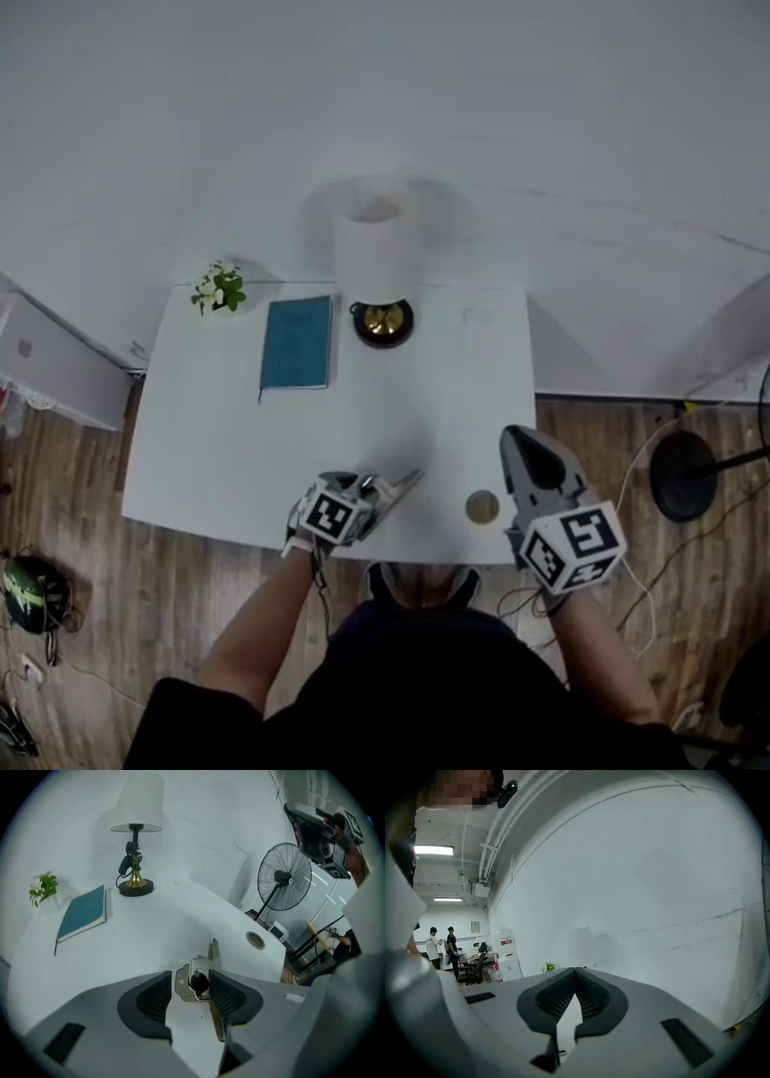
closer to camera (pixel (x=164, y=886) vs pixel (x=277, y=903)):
pixel (x=164, y=886)
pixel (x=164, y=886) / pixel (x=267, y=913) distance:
1934 mm
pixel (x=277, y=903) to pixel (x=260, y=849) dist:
761 mm
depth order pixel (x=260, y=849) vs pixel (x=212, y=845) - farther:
pixel (x=260, y=849)
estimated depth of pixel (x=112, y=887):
289 mm
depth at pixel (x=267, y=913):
1494 mm
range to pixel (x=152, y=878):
403 mm
